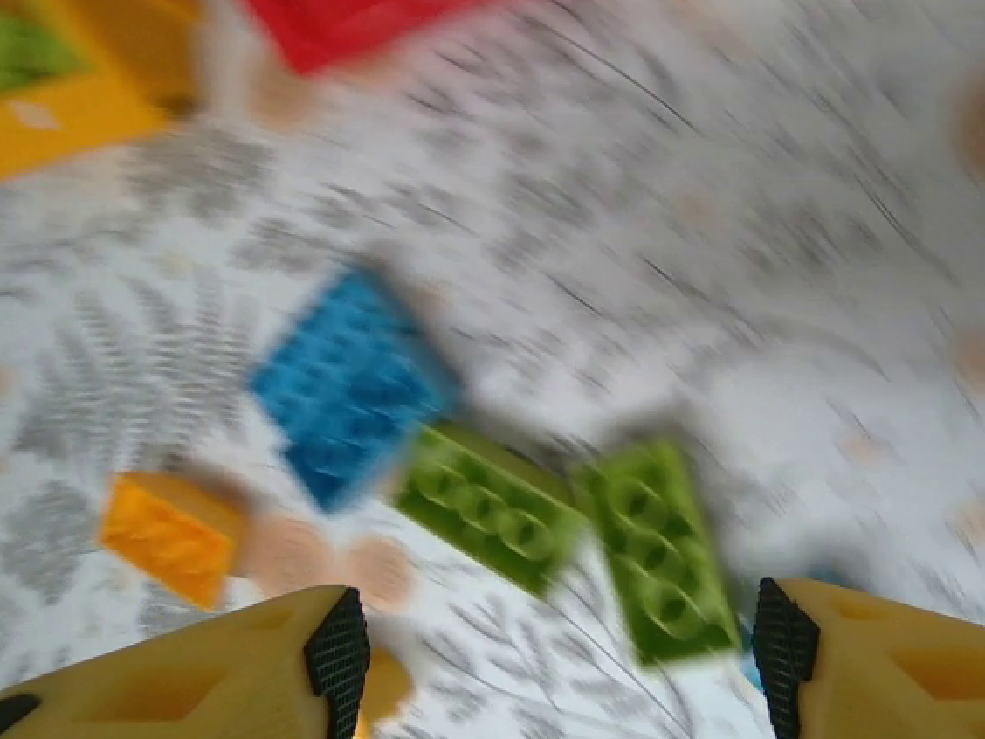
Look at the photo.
What's the spacing between the jaw tips and the blue lego located at (350, 381) in cm?
=> Roughly 16.4 centimeters.
Give the pixel coordinates of an orange lego.
=> (163, 538)
